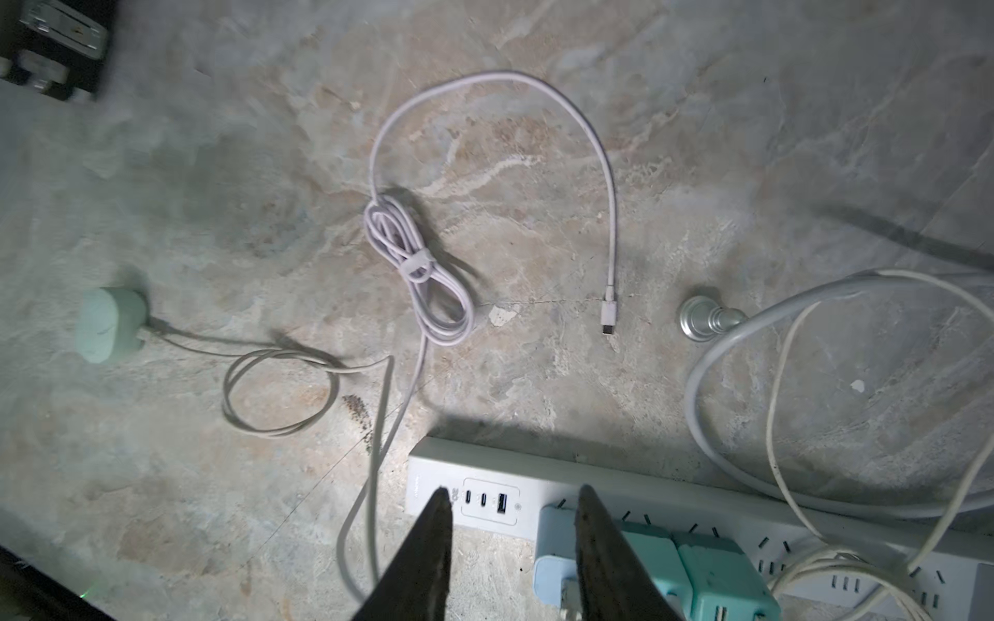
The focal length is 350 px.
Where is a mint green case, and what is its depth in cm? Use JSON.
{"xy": [110, 333], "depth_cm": 28.8}
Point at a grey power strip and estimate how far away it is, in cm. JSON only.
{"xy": [617, 479], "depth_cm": 24.3}
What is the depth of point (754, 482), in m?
0.244
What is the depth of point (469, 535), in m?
0.279
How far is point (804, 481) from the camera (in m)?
0.244
